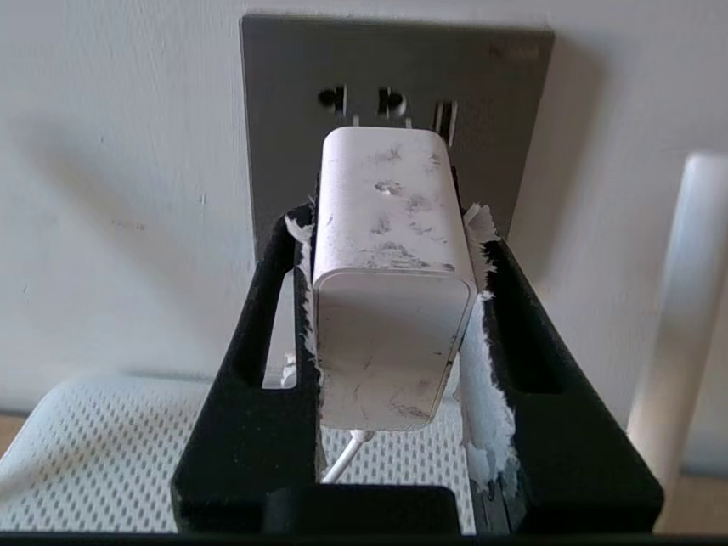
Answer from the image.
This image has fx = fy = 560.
(1) How wide is the adapter at (389, 274) where the fingers would close on it?
A. 6.1cm
B. 12.9cm
C. 2.9cm
Solution: C. 2.9cm
(2) Which one is deeper in the image, the socket at (397, 79) or the router at (129, 462)?
A. the socket
B. the router
Solution: B. the router
(3) How much does the adapter at (389, 274) measure along its longest side?
A. 45.8cm
B. 6.8cm
C. 12.8cm
D. 24.2cm
Solution: B. 6.8cm
(4) Camera-to-adapter at (389, 274) range?
A. 15.4cm
B. 9.6cm
Solution: B. 9.6cm
